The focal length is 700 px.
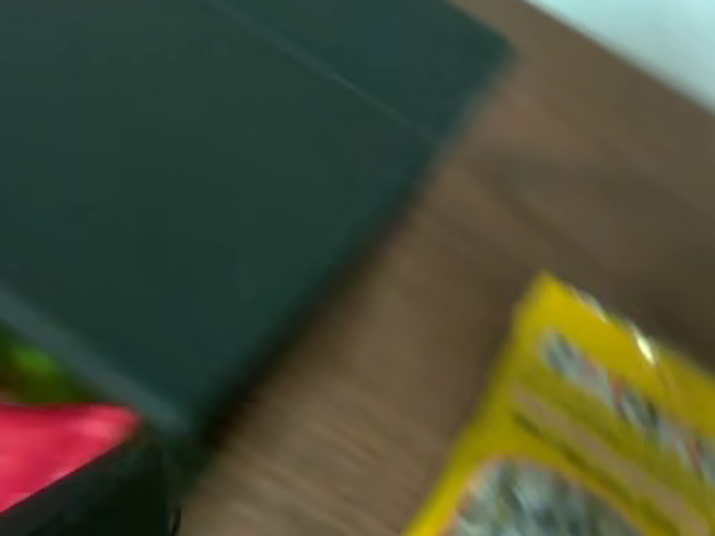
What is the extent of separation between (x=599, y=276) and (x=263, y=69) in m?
0.177

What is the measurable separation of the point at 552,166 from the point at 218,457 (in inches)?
7.54

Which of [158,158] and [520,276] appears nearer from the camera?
[158,158]

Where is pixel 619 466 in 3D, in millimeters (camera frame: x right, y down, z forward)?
(96, 73, 247)

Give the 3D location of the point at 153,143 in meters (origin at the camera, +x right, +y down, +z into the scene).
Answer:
(-0.069, -0.044, 0.254)

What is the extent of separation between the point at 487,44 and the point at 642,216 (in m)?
0.116

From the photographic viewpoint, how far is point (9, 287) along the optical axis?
0.667 ft

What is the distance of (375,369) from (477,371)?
41 millimetres

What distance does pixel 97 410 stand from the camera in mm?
209

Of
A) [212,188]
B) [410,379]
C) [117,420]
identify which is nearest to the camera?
[117,420]

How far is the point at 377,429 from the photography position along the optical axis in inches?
10.78

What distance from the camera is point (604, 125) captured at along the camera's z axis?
0.332m

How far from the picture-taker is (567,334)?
274 millimetres

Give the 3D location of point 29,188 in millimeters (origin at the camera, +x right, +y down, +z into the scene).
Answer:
(-96, -24, 223)

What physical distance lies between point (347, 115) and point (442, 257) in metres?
0.077

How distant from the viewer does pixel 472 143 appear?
1.057ft

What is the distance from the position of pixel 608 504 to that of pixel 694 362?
0.089 m

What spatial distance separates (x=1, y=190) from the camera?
0.220 meters

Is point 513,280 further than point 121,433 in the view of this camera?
Yes

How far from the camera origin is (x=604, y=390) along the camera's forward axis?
260mm

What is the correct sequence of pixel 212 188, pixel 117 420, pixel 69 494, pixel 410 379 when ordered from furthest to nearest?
pixel 410 379
pixel 212 188
pixel 117 420
pixel 69 494

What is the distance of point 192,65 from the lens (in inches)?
11.97

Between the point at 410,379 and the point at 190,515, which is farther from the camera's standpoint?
the point at 410,379
